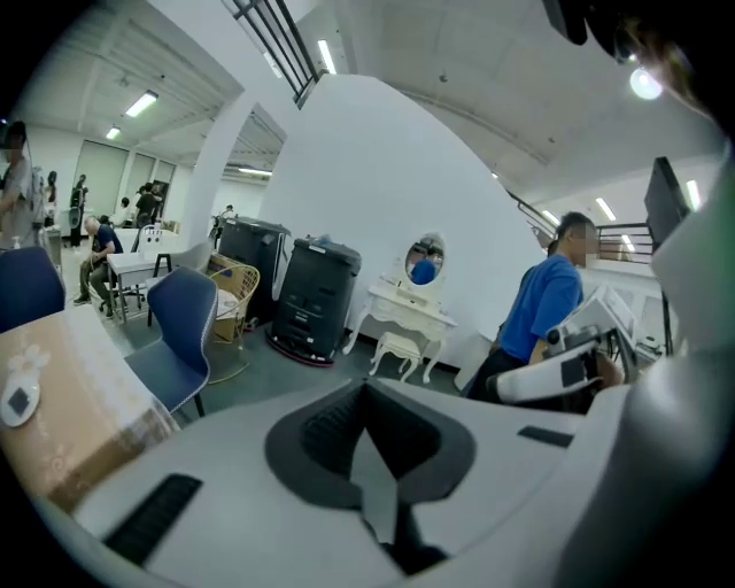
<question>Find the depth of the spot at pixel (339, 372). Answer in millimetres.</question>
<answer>roughly 1467mm</answer>
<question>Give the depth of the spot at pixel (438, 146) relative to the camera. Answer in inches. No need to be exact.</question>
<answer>roughly 64in</answer>
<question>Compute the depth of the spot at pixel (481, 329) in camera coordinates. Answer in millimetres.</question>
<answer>roughly 1928mm</answer>
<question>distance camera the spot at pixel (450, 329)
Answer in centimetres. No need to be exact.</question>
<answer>roughly 160cm</answer>
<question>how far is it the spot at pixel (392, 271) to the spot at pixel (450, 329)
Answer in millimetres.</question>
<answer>roughly 884mm</answer>
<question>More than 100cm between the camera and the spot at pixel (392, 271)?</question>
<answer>yes</answer>
